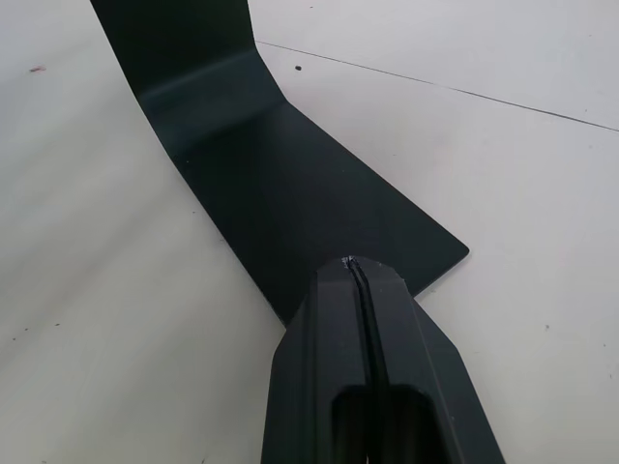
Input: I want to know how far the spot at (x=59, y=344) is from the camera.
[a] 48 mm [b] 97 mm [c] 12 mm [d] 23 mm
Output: b
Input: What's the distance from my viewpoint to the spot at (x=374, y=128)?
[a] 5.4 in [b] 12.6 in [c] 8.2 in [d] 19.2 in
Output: a
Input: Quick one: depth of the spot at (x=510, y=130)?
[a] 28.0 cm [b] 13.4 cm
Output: b
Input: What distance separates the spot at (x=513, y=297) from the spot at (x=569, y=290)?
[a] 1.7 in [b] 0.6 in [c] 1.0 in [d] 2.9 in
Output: b
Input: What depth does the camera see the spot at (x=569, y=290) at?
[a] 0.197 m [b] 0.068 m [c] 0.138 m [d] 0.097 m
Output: d
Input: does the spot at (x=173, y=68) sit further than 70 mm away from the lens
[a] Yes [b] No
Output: a
